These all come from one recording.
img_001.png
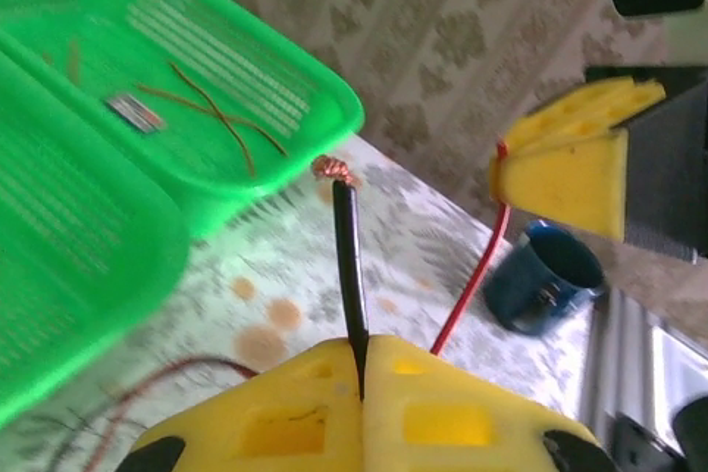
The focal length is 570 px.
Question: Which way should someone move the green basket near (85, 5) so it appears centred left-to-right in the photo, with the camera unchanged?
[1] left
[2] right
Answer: 2

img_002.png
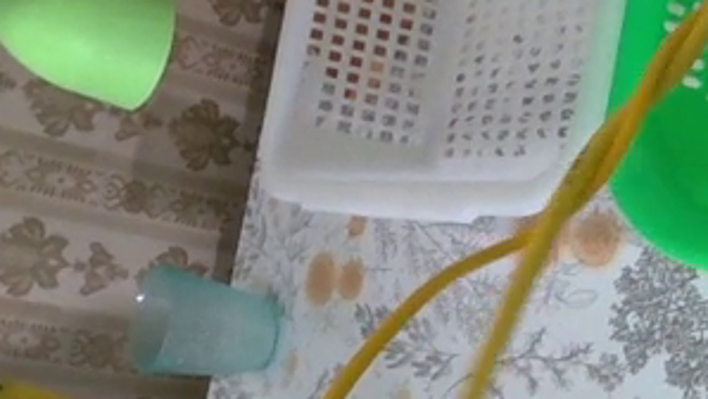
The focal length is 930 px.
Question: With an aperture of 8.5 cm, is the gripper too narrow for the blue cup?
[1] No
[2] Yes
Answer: 1

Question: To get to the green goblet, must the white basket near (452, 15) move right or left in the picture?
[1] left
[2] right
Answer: 1

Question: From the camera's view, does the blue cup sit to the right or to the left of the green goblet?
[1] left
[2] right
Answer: 2

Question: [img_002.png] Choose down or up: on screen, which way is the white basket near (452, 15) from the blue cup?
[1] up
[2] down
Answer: 1

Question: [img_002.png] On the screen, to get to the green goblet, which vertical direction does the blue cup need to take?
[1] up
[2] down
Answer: 1

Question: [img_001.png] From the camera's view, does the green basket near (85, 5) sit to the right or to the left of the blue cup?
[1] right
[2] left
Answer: 2

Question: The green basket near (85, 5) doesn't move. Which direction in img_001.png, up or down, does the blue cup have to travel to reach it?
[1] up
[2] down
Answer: 1

